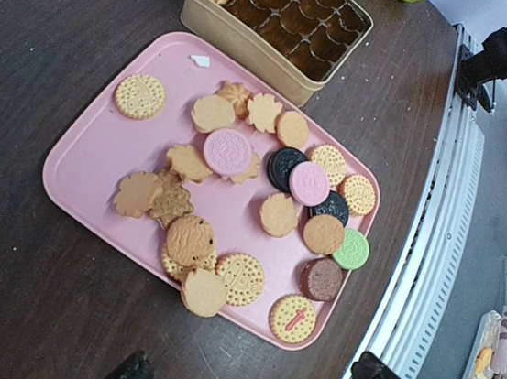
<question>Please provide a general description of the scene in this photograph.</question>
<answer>A pink tray holding an assortment of biscuits rests on a dark wooden surface. The biscuits vary in shape and colour, and some are stacked on one another. An open container with a divided interior stands beside the tray, and a pale slatted fixture runs along the right side of the view.</answer>
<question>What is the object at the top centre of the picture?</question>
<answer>It is an open, tan rectangular container with a brown interior divided into compartments.</answer>
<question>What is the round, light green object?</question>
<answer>It is a round green biscuit.</answer>
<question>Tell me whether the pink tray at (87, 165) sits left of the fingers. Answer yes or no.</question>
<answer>Yes</answer>
